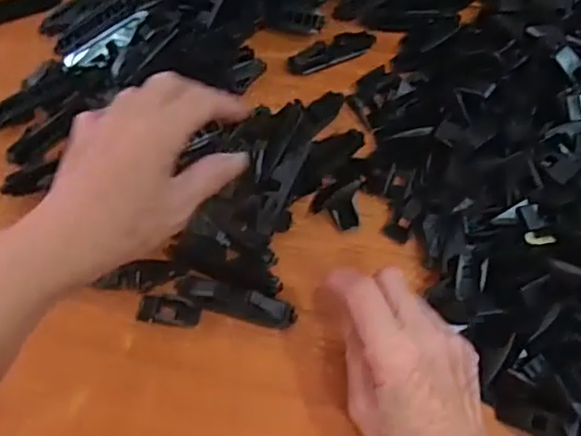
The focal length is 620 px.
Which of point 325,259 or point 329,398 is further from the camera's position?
point 325,259

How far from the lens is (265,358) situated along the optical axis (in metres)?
0.401

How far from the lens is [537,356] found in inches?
14.84

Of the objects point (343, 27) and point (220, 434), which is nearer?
point (220, 434)

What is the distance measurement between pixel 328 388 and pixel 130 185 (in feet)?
0.597

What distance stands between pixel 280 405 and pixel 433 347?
113 millimetres

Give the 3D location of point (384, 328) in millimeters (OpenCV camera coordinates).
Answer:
(51, 60, 331)

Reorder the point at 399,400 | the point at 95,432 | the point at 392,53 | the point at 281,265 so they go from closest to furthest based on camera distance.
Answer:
the point at 399,400 → the point at 95,432 → the point at 281,265 → the point at 392,53

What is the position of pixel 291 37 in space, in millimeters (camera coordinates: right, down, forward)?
(1, -155, 528)

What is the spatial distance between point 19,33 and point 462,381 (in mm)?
491

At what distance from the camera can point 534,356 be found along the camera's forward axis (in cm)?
37.8

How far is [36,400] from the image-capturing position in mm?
383

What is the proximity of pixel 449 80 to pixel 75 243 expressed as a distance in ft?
1.017

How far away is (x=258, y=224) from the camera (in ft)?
1.380

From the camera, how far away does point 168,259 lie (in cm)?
42.0

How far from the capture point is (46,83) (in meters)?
0.505

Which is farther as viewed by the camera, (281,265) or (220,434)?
(281,265)

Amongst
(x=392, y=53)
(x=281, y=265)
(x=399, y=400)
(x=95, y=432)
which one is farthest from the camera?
(x=392, y=53)

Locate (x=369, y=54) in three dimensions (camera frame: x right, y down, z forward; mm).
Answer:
(68, -140, 526)

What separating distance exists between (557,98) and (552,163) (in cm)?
5.1

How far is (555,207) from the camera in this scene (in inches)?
15.71

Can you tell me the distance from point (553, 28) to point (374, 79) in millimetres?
140

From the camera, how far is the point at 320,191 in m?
0.459
